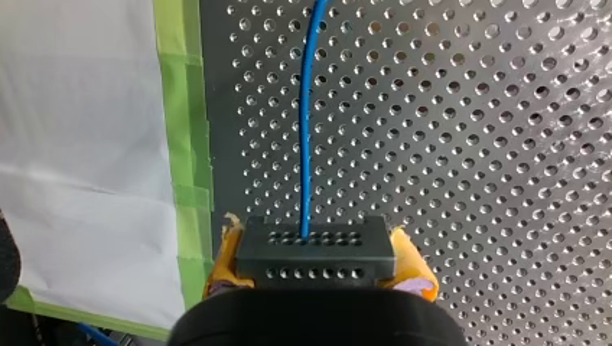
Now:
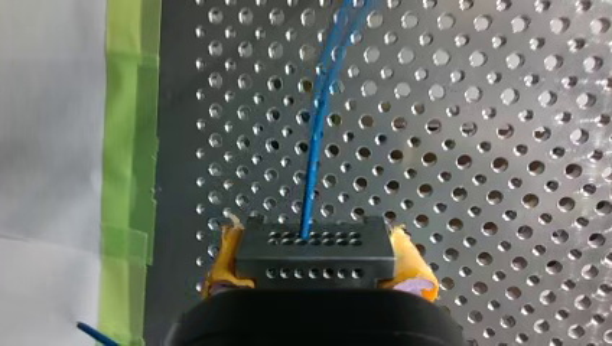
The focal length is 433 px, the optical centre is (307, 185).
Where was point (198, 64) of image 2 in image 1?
[234, 63]
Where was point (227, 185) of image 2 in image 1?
[264, 154]
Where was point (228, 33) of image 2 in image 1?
[256, 39]
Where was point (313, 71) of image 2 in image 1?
[327, 69]
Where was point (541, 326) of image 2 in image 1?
[505, 252]
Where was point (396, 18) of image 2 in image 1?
[393, 26]
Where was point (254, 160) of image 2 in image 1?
[284, 137]
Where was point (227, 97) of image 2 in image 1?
[259, 89]
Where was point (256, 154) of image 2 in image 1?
[285, 133]
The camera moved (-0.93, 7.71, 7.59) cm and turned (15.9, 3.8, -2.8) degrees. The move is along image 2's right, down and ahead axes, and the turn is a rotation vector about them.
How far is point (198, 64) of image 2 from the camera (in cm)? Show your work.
In image 1: (234, 63)
Lens distortion: small
Without the rotation = (234, 63) rotated by (-15.9, -3.8, 2.8) degrees = (210, 182)
Parallax in y = 182 - 64 = 118 px
Pixels from centre = 182 - 185 = -3 px
Depth = (focal length × move down - pixels from centre × move ahead) / parallax = (433 × 7.71 - (-3) × 7.59) / 118 = (3338.43 - (-22.77)) / 118 = 3361.2 / 118 = 28.5 cm
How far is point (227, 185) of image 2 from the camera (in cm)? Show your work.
In image 1: (264, 154)
Lens distortion: small
Without the rotation = (264, 154) rotated by (-15.9, -3.8, 2.8) degrees = (232, 273)
Parallax in y = 273 - 185 = 88 px
Pixels from centre = 273 - 185 = 88 px
Depth = (focal length × move down - pixels from centre × move ahead) / parallax = (433 × 7.71 - 88 × 7.59) / 88 = (3338.43 - 667.92) / 88 = 2670.51 / 88 = 30.3 cm
